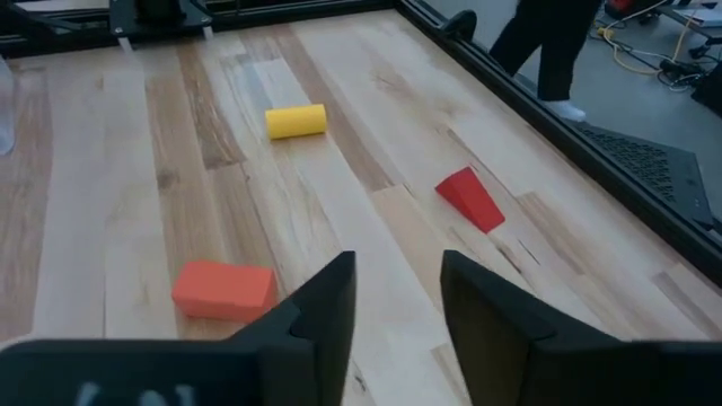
After trading the spots of the yellow cylinder located at (295, 122) and the red block located at (459, 190), which way would the red block located at (459, 190) have moved in the picture, left or right?
left
If the yellow cylinder located at (295, 122) started tipping sideways toward the red block located at (459, 190), which side of the yellow cylinder located at (295, 122), left or right as the camera sees it, would need a brace?
right
